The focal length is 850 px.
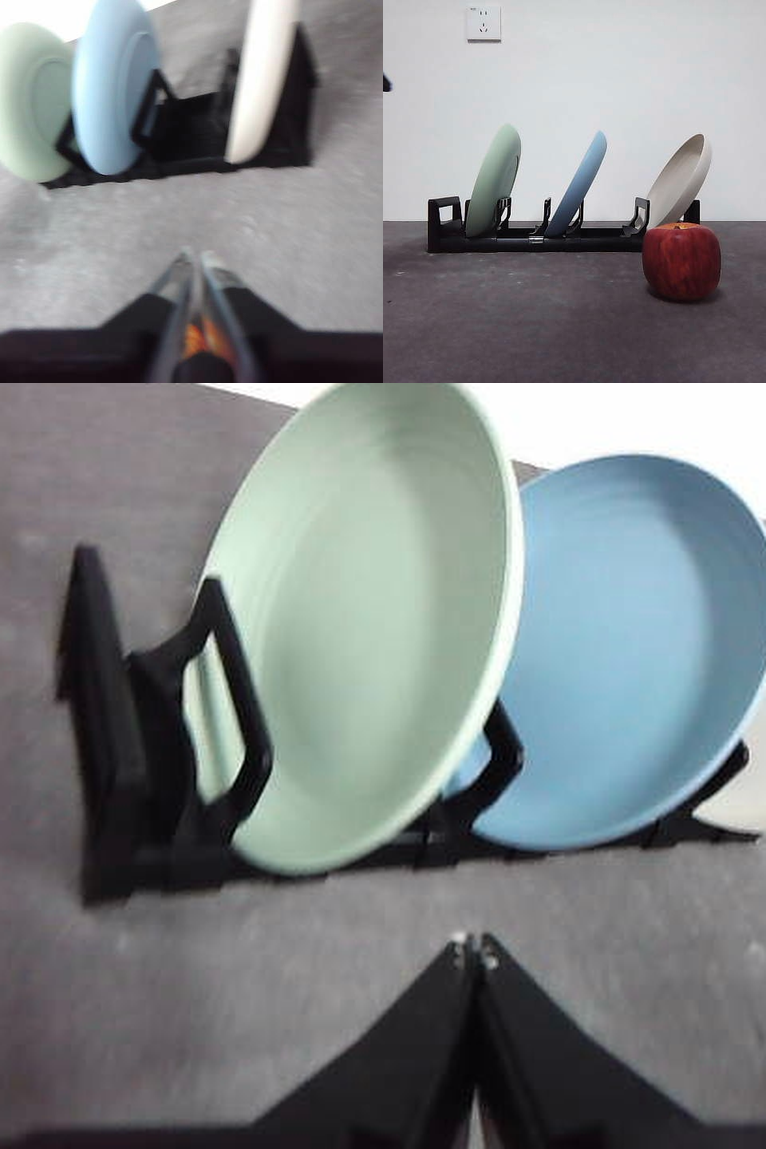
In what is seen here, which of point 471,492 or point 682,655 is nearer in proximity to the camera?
point 471,492

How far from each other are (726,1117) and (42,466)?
51.7 centimetres

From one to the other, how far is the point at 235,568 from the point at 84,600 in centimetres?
9.0

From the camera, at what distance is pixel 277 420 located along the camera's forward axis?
2.205 feet

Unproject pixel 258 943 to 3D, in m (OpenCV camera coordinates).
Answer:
(-0.052, 0.076, 0.364)

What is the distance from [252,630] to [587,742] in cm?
17.2

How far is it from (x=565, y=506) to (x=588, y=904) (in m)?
0.214

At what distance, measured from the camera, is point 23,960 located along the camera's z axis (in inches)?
12.87

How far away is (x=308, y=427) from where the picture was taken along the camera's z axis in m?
0.401

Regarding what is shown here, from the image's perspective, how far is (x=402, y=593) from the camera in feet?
1.190

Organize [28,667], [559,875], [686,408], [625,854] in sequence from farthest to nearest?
[686,408] → [625,854] → [559,875] → [28,667]

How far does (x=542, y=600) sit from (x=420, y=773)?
0.639ft

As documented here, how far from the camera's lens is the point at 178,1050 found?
1.060ft

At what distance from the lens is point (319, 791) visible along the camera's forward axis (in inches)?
14.04

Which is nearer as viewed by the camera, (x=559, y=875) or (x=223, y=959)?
(x=223, y=959)

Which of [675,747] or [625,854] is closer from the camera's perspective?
[675,747]

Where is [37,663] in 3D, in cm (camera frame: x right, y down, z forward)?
(-16.3, -4.8, 42.6)

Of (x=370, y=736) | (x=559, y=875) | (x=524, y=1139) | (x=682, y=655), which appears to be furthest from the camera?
(x=559, y=875)

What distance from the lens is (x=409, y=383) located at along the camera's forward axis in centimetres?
34.9

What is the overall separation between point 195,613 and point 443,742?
0.544ft

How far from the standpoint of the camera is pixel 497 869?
44.4 cm

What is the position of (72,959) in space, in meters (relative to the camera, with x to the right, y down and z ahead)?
(-0.116, 0.073, 0.333)

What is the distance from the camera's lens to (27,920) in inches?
13.30
